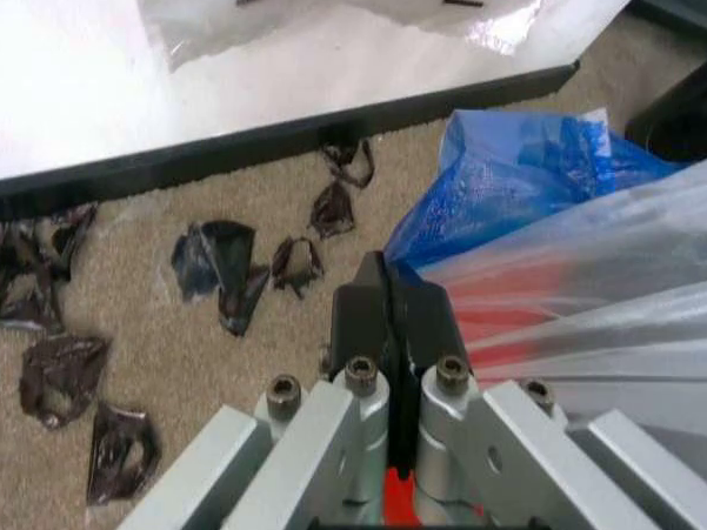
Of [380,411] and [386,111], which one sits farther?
[386,111]

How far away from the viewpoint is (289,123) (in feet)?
1.46

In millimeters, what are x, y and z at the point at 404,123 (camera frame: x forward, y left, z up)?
(553, -73, 152)

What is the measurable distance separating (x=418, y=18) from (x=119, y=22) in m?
0.23

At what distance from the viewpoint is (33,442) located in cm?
33.2

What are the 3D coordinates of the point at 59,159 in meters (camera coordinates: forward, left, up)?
(0.333, 0.260, 0.070)

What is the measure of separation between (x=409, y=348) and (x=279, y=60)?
0.31 meters

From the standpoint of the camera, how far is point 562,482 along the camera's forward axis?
62 millimetres

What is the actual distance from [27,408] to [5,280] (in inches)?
3.70

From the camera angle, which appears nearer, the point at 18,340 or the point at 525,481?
the point at 525,481

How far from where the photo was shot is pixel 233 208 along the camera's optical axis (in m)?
0.45

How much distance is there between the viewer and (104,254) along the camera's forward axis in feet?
1.28

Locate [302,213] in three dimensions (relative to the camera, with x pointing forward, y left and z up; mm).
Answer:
(479, 63, 48)

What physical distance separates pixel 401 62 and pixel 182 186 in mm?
274

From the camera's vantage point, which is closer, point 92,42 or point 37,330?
point 92,42

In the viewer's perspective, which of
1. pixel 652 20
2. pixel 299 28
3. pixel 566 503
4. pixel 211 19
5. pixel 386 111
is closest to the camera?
pixel 566 503

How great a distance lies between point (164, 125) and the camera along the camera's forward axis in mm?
360

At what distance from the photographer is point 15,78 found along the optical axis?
26.3 cm

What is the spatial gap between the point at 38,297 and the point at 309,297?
0.27m

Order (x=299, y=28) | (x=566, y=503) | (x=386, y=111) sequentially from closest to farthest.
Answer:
1. (x=566, y=503)
2. (x=299, y=28)
3. (x=386, y=111)

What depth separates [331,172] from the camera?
19.91 inches

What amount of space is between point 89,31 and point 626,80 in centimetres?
93.4

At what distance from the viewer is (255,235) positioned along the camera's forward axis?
0.45 meters
